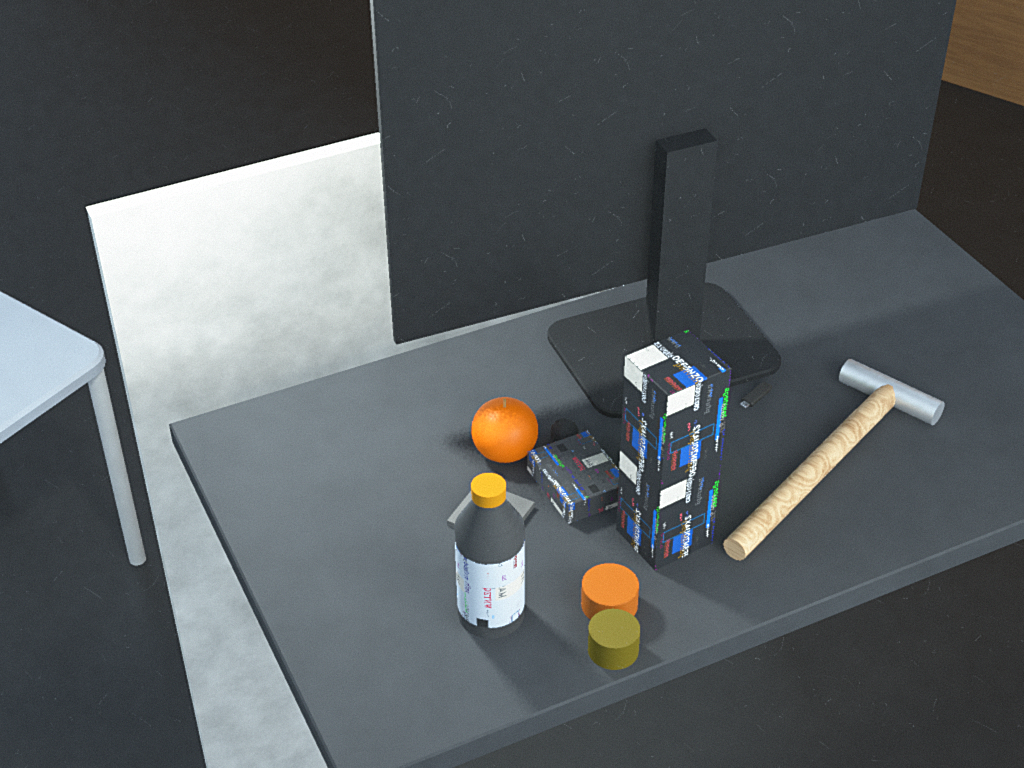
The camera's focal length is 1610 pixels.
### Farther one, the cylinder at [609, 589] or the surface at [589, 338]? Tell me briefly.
That's the surface at [589, 338].

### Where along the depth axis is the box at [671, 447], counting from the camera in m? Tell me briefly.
I'd estimate 1.42 metres.

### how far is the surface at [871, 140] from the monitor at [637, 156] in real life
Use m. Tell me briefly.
About 0.28 metres apart.

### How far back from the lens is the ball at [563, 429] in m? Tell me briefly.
1.63 metres, roughly.

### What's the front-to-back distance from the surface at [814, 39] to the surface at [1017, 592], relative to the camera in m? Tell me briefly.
The surface at [1017, 592] sits 1.14 metres further back.

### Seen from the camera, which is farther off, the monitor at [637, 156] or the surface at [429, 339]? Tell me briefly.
The surface at [429, 339], by depth.

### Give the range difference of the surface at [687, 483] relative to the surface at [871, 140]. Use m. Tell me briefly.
Just about -0.22 metres.

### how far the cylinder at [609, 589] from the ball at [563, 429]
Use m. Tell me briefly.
My estimate is 0.22 metres.

